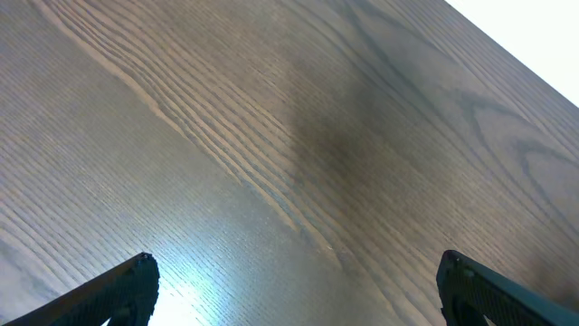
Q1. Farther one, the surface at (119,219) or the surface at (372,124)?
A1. surface at (372,124)

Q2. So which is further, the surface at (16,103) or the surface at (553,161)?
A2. surface at (553,161)

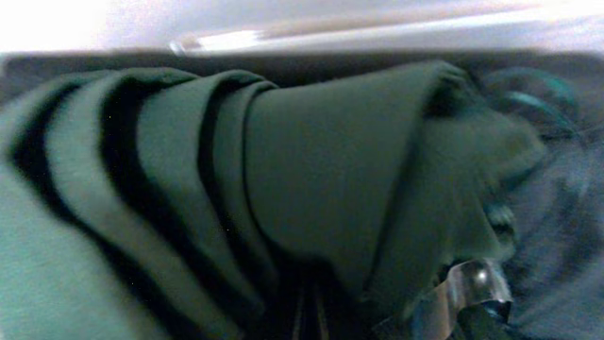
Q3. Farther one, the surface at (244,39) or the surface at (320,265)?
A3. surface at (244,39)

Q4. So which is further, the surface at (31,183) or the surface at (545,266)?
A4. surface at (545,266)

